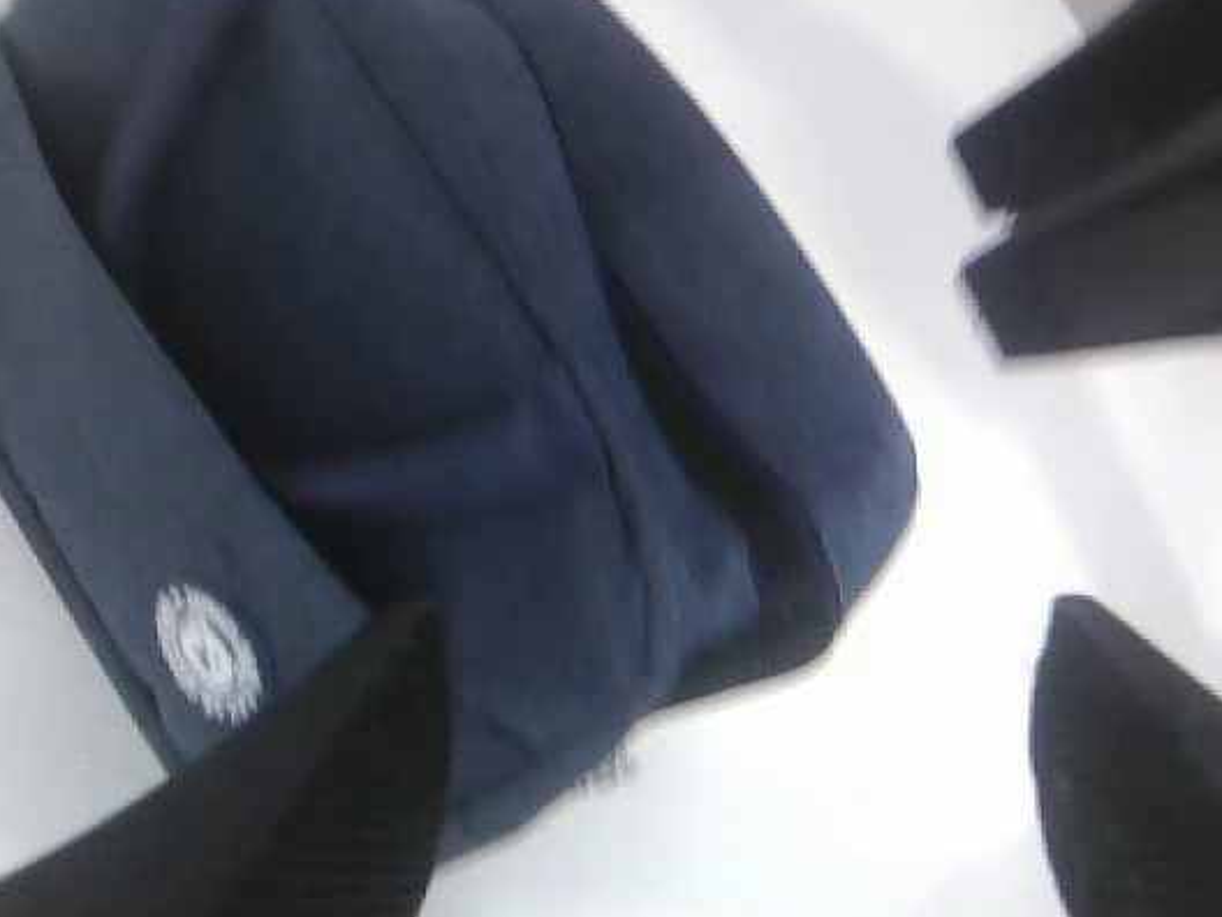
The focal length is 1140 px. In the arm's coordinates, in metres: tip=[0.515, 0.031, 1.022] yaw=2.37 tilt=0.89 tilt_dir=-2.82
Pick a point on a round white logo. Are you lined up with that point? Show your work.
Round white logo: pixel (209, 651)
Where the gripper would land if lowered straight down: (277, 790)
Error right in the picture: about -0.034 m
Error up in the picture: about 0.026 m
Picture right, in the arm's axes = (cos(yaw), sin(yaw)) = (cos(2.37), sin(2.37)) = (-0.717, 0.697)
Picture up, in the arm's axes = (-sin(yaw), cos(yaw)) = (-0.697, -0.717)
Move = error right * picture right + error up * picture up = -0.034 * (-0.717, 0.697) + 0.026 * (-0.697, -0.717) = (0.006, -0.042) m
Goal = tip + move = (0.515, 0.031) + (0.006, -0.042) = (0.521, -0.011) m
Length of the move = sqrt(0.006^2 + (-0.042)^2) = 0.042 m
Lined up (within 0.02 m)? 0.042 >= 0.02, so no
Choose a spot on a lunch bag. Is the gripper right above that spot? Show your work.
Lunch bag: pixel (445, 279)
Where the gripper would land if lowered straight down: (277, 790)
Error right in the picture: about -0.018 m (as if seen from straight overhead; perspective puts the point's pixel right of the landing spot)
Error up in the picture: about 0.077 m
Picture right, in the arm's axes = (cos(yaw), sin(yaw)) = (cos(2.37), sin(2.37)) = (-0.717, 0.697)
Picture up, in the arm's axes = (-sin(yaw), cos(yaw)) = (-0.697, -0.717)
Move = error right * picture right + error up * picture up = -0.018 * (-0.717, 0.697) + 0.077 * (-0.697, -0.717) = (-0.041, -0.068) m
Goal = tip + move = (0.515, 0.031) + (-0.041, -0.068) = (0.474, -0.037) m
Length of the move = sqrt((-0.041)^2 + (-0.068)^2) = 0.079 m
Lined up (within 0.02 m)? 0.079 >= 0.02, so no
